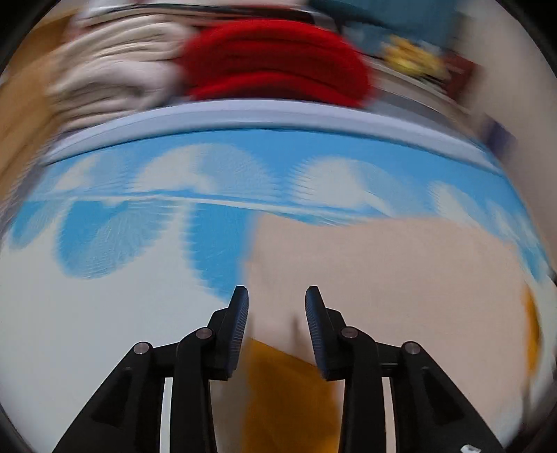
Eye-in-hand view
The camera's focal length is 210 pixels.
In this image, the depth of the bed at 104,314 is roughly 18.8 cm.
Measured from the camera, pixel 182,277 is 23.3 cm away.
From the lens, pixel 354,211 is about 32.4 cm away.
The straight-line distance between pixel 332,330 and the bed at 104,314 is 26.6 cm.
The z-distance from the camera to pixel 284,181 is 34.5 cm.
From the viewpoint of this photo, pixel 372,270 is 24.1 cm away.
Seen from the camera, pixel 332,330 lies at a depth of 8.3 cm.
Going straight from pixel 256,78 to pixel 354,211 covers 44.1 cm.
